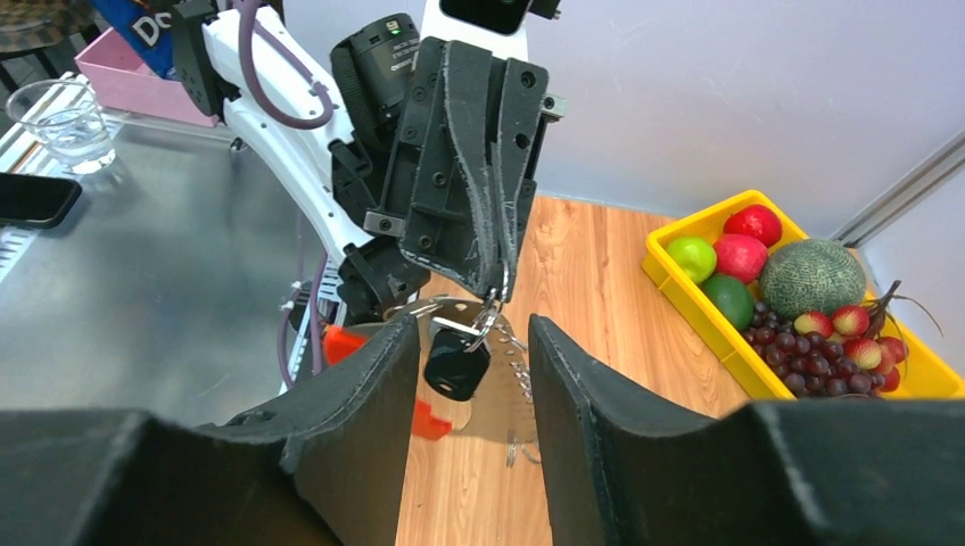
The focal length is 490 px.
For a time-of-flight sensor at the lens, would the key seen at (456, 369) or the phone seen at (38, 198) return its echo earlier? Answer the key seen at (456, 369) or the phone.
the key

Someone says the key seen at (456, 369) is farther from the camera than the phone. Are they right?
no

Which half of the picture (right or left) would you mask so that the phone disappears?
left

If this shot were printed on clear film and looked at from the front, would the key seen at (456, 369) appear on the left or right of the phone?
right

